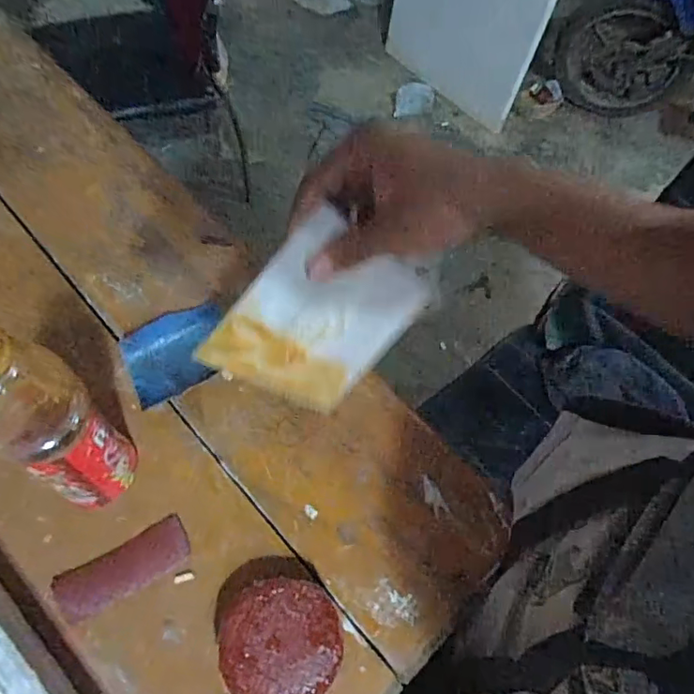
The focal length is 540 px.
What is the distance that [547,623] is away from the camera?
13.43 inches

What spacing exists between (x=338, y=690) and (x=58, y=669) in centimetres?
19.7

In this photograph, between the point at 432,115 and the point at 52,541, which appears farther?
the point at 432,115

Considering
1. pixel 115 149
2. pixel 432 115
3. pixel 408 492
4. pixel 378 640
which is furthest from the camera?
pixel 432 115

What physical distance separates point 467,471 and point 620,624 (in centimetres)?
20.9

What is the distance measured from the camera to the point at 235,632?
378 mm

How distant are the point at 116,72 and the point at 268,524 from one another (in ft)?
4.631

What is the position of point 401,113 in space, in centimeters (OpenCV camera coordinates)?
(18.9, -80.4, 187.2)

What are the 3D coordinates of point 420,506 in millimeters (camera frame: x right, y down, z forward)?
(63, 138, 466)

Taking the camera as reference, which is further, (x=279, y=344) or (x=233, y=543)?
(x=233, y=543)

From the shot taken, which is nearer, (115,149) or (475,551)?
(475,551)

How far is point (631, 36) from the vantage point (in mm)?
1823

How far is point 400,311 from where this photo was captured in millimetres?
412

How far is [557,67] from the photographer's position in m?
1.977

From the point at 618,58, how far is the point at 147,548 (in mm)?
2169

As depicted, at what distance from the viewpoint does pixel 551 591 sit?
35.9 centimetres

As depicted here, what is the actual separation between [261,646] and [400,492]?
0.538 ft

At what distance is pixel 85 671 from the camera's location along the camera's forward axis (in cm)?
39.2

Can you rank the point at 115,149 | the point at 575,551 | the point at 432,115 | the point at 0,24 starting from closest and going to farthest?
1. the point at 575,551
2. the point at 115,149
3. the point at 0,24
4. the point at 432,115

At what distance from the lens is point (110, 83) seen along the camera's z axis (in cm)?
143.8

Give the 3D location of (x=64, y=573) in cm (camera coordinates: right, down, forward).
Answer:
(-21.9, 17.5, 41.9)

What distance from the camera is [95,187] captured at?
622 mm

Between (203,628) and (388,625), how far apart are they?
0.141 m
